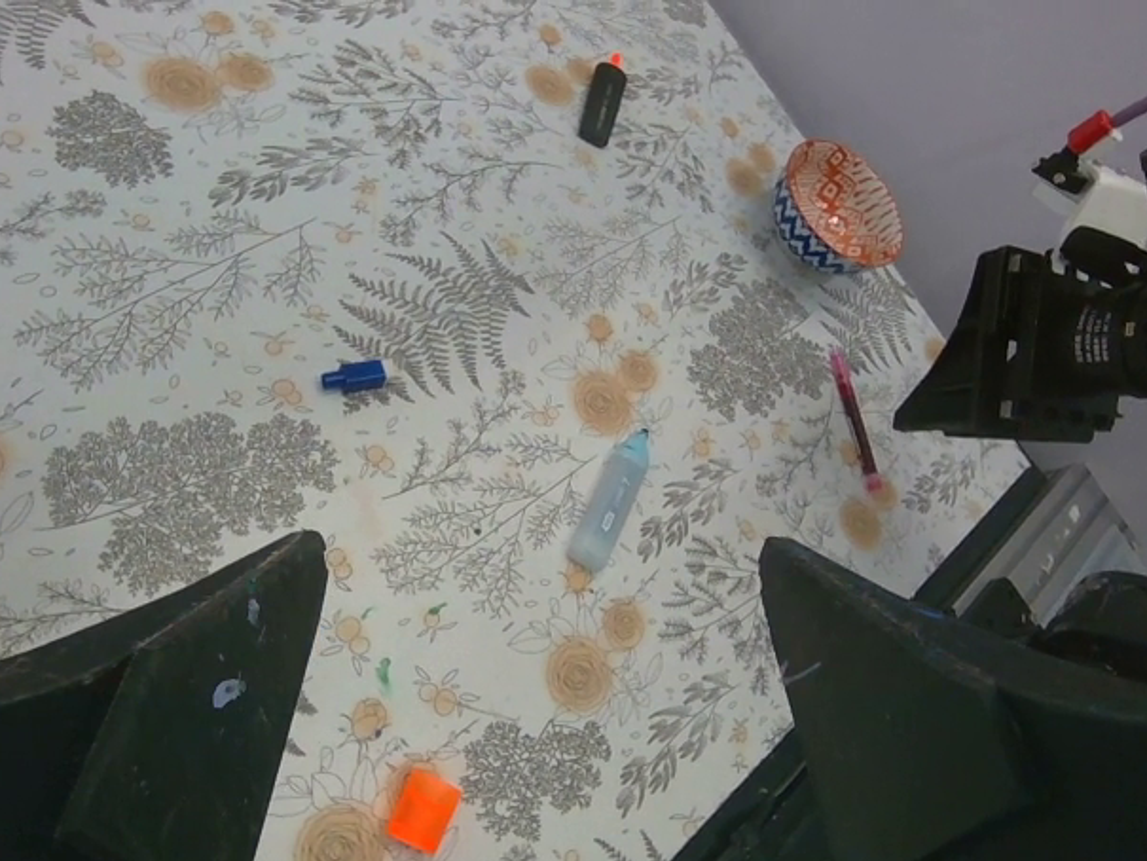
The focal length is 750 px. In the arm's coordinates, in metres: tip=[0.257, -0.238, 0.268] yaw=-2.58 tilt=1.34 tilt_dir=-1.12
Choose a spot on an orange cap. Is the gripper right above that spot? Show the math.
Orange cap: pixel (425, 806)
Spot straight below the gripper: (319, 699)
Gap right in the image ≈ 0.053 m
Gap up in the image ≈ -0.046 m
Image right, in the arm's axes = (cos(yaw), sin(yaw)) = (cos(-2.58), sin(-2.58)) = (-0.846, -0.533)
Image up, in the arm's axes = (-sin(yaw), cos(yaw)) = (0.533, -0.846)
Move = gap right · image right + gap up · image up = 0.053 · (-0.846, -0.533) + (-0.046) · (0.533, -0.846) = (-0.069, 0.011) m
Goal = tip + move = (0.257, -0.238) + (-0.069, 0.011) = (0.188, -0.227) m
Length of the move = √((-0.069)² + 0.011²) = 0.070 m
Lined up (within 0.02 m)? 0.070 ≥ 0.02, so no
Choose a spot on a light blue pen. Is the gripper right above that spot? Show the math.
Light blue pen: pixel (624, 473)
Spot straight below the gripper: (319, 699)
Gap right in the image ≈ 0.159 m
Gap up in the image ≈ 0.140 m
Image right, in the arm's axes = (cos(yaw), sin(yaw)) = (cos(-2.58), sin(-2.58)) = (-0.846, -0.533)
Image up, in the arm's axes = (-sin(yaw), cos(yaw)) = (0.533, -0.846)
Move = gap right · image right + gap up · image up = 0.159 · (-0.846, -0.533) + 0.140 · (0.533, -0.846) = (-0.060, -0.203) m
Goal = tip + move = (0.257, -0.238) + (-0.060, -0.203) = (0.197, -0.441) m
Length of the move = √((-0.060)² + (-0.203)²) = 0.212 m
Lined up (within 0.02 m)? 0.212 ≥ 0.02, so no
